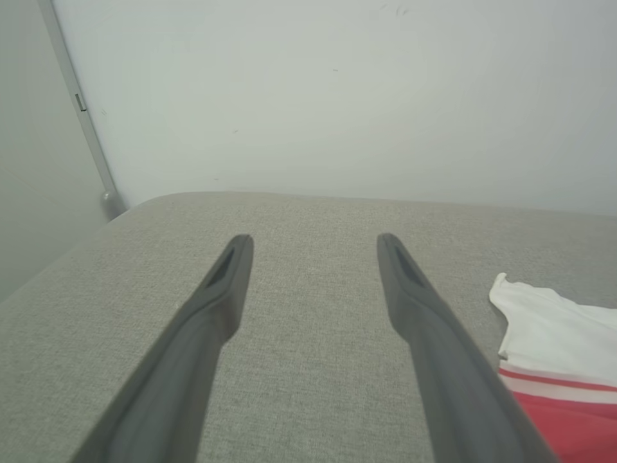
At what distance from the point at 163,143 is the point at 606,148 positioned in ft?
2.922

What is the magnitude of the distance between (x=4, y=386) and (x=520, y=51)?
2.450 feet

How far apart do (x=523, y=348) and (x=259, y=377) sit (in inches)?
7.54

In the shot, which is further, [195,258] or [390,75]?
[390,75]

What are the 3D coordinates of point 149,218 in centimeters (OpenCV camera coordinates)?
(-21.7, -1.7, 43.6)

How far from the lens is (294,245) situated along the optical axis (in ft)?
1.151

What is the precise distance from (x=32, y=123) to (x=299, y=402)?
0.706m

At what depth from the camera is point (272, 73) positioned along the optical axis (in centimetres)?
58.2

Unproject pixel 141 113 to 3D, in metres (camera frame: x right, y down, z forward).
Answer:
(-0.359, -0.253, 0.676)

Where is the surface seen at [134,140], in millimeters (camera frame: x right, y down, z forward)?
(-394, -206, 716)

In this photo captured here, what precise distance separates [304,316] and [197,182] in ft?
1.885

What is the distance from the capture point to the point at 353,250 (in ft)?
1.104

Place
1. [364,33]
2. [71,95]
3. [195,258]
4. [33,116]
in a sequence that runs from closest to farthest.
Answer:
1. [195,258]
2. [364,33]
3. [33,116]
4. [71,95]

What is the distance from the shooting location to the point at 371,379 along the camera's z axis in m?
0.212

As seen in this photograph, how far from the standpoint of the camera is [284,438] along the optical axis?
0.614 feet

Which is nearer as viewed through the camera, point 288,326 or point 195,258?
point 288,326

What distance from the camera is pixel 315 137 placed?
0.629m

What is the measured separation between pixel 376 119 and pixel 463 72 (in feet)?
0.543

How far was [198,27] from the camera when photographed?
1.848 ft

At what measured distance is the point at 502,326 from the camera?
24.0cm

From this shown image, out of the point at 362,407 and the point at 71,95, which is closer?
the point at 362,407

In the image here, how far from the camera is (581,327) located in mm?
233

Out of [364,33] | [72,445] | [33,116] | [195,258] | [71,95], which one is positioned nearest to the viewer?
[72,445]
